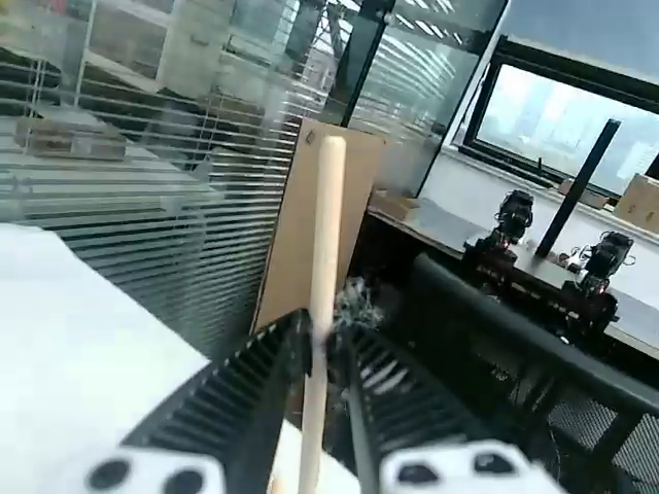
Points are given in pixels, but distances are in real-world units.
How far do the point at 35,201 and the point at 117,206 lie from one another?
0.14 metres

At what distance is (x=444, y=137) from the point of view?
2196mm

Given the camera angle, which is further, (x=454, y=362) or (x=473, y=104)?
(x=473, y=104)

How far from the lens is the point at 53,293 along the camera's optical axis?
54.2 centimetres

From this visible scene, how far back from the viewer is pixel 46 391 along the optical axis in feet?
1.38

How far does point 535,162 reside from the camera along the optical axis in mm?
2246

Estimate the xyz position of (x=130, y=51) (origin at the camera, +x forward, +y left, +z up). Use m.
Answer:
(0.724, 0.325, 0.304)

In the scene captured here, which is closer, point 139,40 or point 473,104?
point 139,40

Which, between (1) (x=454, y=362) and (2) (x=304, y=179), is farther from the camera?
(2) (x=304, y=179)

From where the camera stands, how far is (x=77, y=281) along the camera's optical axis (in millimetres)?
582

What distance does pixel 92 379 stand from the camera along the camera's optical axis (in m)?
0.45

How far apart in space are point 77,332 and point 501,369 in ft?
1.56

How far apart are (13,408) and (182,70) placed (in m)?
0.62

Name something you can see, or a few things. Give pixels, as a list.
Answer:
- wooden chopstick (326, 237)

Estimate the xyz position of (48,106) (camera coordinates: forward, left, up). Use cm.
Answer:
(65.9, 41.2, 20.0)

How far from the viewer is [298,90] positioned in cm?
109.9

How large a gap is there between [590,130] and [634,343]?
1167mm

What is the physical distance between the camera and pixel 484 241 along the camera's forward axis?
1239mm
